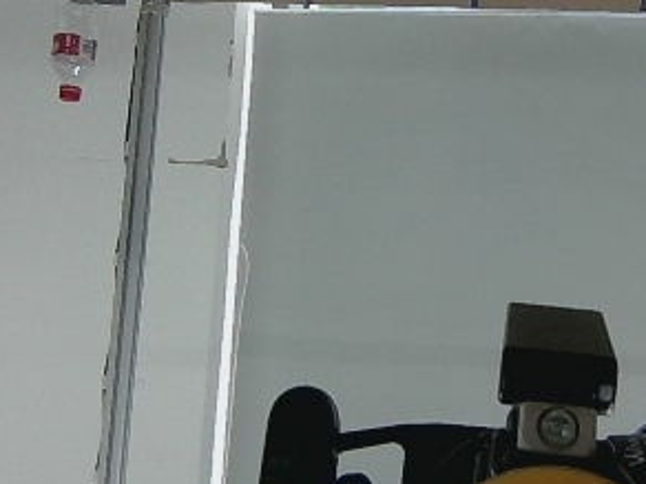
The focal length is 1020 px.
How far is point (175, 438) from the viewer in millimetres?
2522

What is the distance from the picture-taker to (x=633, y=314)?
233.1 centimetres

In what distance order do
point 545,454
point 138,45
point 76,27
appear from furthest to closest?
point 76,27
point 138,45
point 545,454

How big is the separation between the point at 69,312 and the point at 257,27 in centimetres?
82.6

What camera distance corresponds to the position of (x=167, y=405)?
253.1cm

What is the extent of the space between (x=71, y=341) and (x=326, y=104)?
2.710 ft

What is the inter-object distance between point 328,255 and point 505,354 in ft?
7.375

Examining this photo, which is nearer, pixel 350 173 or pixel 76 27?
pixel 76 27

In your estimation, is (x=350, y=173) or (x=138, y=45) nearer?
(x=138, y=45)

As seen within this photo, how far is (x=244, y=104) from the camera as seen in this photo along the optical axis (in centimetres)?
256.3

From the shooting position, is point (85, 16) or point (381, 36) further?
point (381, 36)

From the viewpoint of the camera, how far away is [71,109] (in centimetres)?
259.1

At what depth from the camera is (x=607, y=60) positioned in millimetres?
2391

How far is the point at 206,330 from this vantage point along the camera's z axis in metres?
2.528

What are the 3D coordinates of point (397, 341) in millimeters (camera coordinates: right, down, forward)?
(177, 236, 2444)

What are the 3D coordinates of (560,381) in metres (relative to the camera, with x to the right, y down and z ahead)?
(0.057, 0.034, 0.244)

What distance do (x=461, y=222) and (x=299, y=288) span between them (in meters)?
0.420

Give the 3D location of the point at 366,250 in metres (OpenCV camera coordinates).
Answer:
(0.104, 0.021, 2.475)

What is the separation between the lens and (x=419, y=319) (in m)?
2.437

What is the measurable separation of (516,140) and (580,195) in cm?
20.4

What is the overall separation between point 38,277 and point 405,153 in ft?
3.046

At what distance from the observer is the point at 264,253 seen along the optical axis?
252.6 centimetres

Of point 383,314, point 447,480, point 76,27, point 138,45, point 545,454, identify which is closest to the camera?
point 545,454
